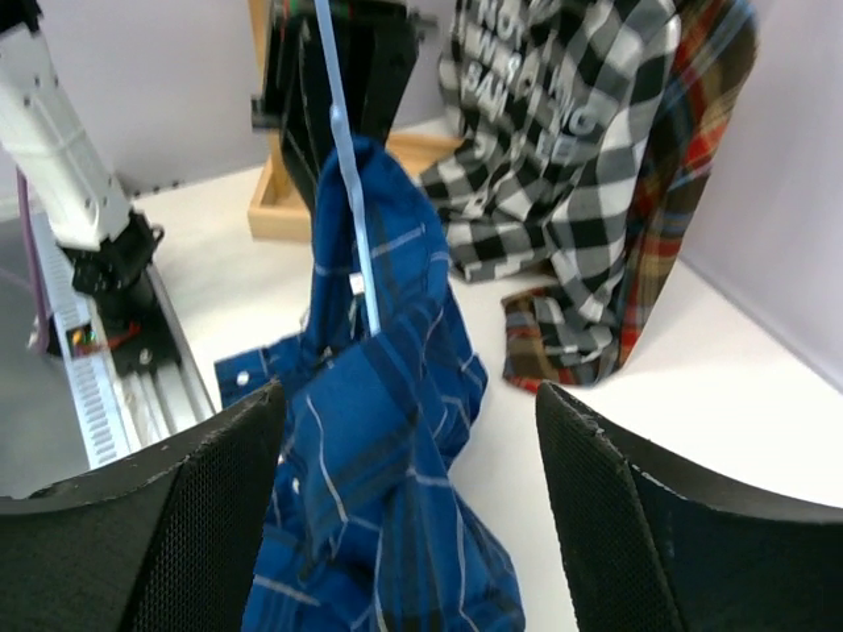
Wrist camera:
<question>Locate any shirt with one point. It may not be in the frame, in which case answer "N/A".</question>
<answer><381, 460></answer>
